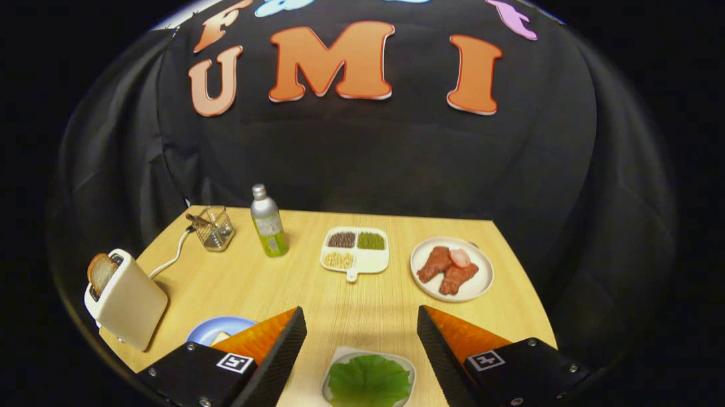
> Less than 20 centimetres from the camera: is that where the wooden table seen at [303, 292] is?
No
> Of the two, the green bottle seen at [267, 221] and the blue plate seen at [216, 328], which is closest to the camera?
Between the blue plate seen at [216, 328] and the green bottle seen at [267, 221], the nearer to the camera turns out to be the blue plate.
> For this image, determine the depth of the small pale tray seen at [404, 360].
The distance between the lens and the small pale tray seen at [404, 360] is 25 centimetres.
> Is point [382, 314] less than 21 centimetres away from where the picture was taken?
No
